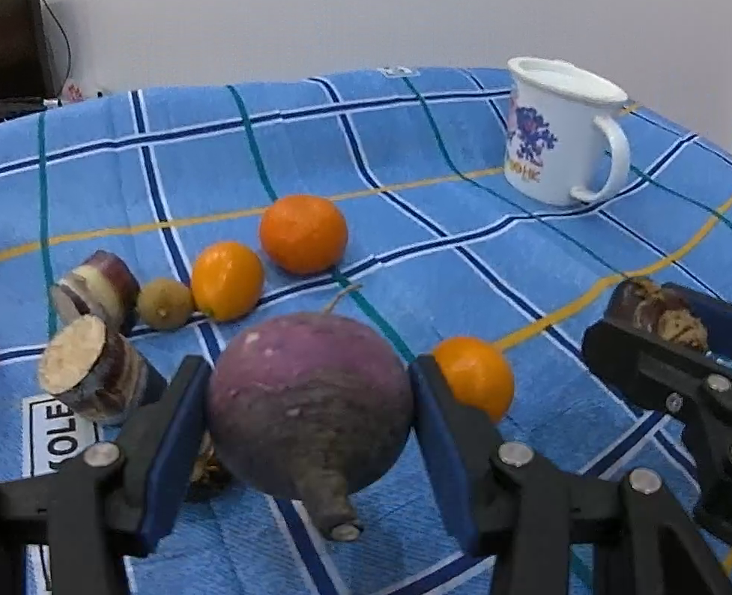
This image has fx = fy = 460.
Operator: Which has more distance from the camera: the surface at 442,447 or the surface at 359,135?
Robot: the surface at 359,135
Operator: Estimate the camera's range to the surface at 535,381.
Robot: approx. 7.8 inches
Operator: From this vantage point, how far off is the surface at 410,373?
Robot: approx. 4.6 inches
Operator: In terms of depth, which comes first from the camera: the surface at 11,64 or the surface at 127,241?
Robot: the surface at 127,241
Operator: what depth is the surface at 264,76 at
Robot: approx. 48.4 inches
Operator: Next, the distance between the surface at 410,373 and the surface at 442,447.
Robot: approx. 1.1 inches
